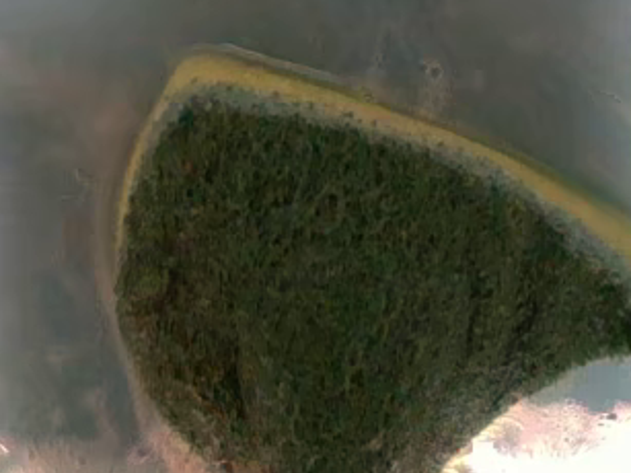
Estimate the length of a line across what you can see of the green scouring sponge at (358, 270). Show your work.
Actual span ≈ 5.5 cm
Endpoints: (176, 428), (497, 152)
Span in pixels = √((497 - 176)² + (428 - 152)²) = 423 px
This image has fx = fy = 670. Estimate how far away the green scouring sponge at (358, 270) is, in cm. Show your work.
Depth = focal length × actual span / span in pixels = 670 × 5.5 / 423 = 8.7 cm
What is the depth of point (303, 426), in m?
0.08
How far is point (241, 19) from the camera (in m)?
0.08
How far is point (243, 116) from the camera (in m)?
0.08
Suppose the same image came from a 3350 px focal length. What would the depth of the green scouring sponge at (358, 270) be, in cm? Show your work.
Depth = focal length × actual span / span in pixels = 3350 × 5.5 / 423 = 43.6 cm
